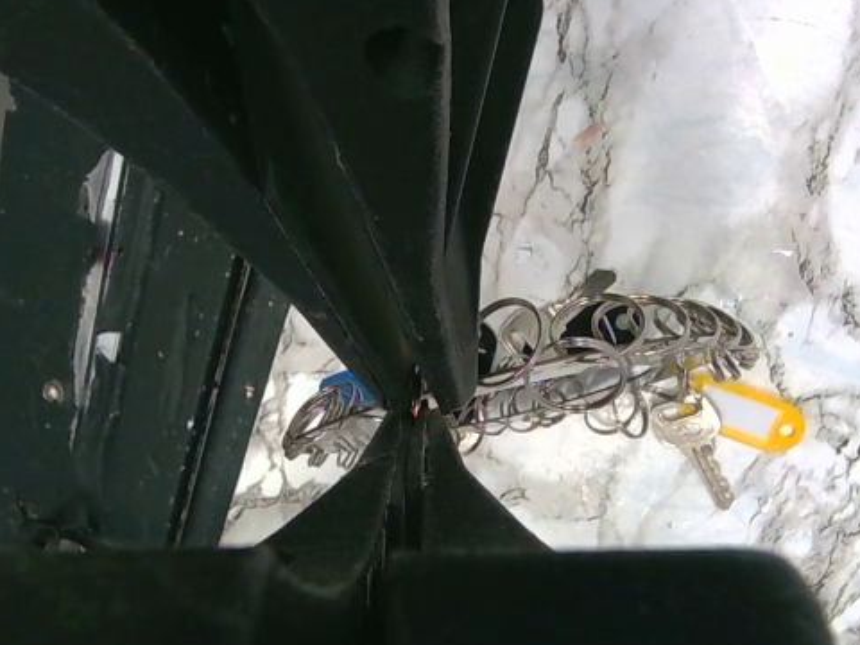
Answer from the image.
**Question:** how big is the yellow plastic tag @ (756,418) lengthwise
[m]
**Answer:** Looks like 0.041 metres.

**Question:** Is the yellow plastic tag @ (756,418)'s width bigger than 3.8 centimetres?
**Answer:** Nope

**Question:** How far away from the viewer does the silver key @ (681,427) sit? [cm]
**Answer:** Roughly 27.9 centimetres from the viewpoint.

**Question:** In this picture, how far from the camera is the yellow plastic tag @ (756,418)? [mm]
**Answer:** Close to 274 millimetres.

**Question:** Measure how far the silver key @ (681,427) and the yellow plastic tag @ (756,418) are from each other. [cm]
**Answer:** Roughly 2.9 centimetres in a straight line.

